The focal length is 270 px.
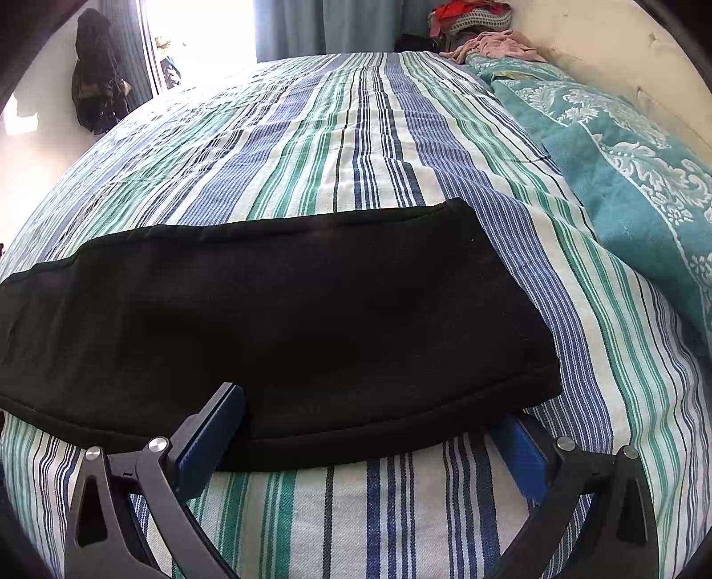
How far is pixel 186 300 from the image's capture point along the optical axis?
121 millimetres

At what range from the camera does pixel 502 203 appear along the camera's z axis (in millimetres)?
164

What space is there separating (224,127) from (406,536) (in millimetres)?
483

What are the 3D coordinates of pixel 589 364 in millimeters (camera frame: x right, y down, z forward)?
(112, 28, 96)

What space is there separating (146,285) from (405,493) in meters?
0.169

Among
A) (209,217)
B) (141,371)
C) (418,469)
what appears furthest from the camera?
(209,217)

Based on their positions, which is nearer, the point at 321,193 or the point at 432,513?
the point at 432,513

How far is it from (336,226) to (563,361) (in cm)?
13.6

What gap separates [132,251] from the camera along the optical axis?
141mm

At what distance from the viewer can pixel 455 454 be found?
8.4cm

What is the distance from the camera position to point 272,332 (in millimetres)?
112

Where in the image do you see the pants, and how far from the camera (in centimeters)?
(285, 329), 11.2 centimeters

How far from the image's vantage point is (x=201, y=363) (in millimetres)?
107

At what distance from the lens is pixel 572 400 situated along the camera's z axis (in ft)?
0.292

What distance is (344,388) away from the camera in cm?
9.9

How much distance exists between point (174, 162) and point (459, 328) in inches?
14.74

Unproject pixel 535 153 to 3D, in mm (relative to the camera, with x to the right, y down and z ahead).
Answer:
(195, -171, 224)

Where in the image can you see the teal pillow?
(631, 177)

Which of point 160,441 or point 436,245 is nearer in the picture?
point 160,441
